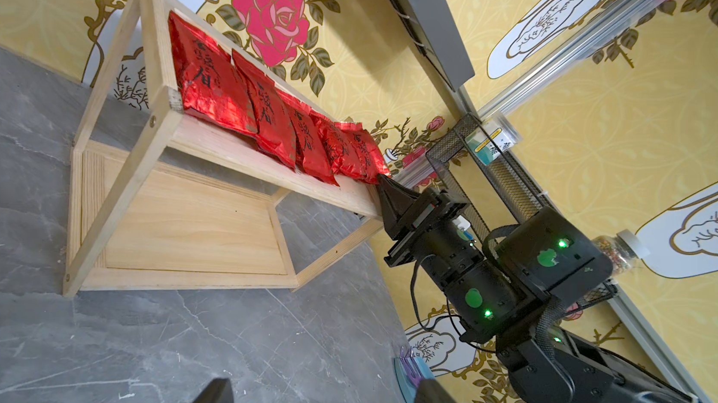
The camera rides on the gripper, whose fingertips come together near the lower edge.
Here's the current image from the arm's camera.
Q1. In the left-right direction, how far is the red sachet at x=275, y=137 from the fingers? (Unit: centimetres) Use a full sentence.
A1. The sideways correction needed to align the end effector with the red sachet at x=275, y=137 is 3.4 centimetres to the left.

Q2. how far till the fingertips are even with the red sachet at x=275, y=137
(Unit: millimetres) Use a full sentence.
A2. In the gripper's forward direction, the gap from the tips to the red sachet at x=275, y=137 measures 174 millimetres.

